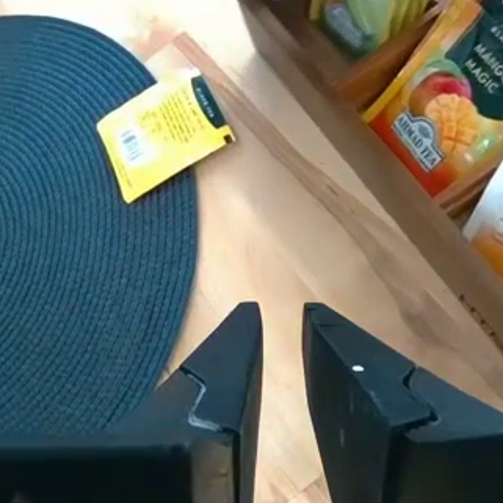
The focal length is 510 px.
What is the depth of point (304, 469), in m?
0.242
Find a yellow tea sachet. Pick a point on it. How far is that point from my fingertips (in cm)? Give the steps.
Where the fingertips would meet: at (289, 329), depth ~ 10.9 cm
Yellow tea sachet: at (166, 129), depth ~ 30.9 cm
Ahead = object depth - fingertip depth = 30.9 - 10.9 = 20.0 cm
Right of the fingertips ~ -5.5 cm
Down from the fingertips ~ -8.7 cm
Straight-line distance = sqrt(ahead**2 + right**2 + down**2) = sqrt(20.0**2 + (-5.5)**2 + (-8.7)**2) = 22.5 cm
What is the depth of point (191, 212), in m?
0.295
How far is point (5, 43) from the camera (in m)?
0.384
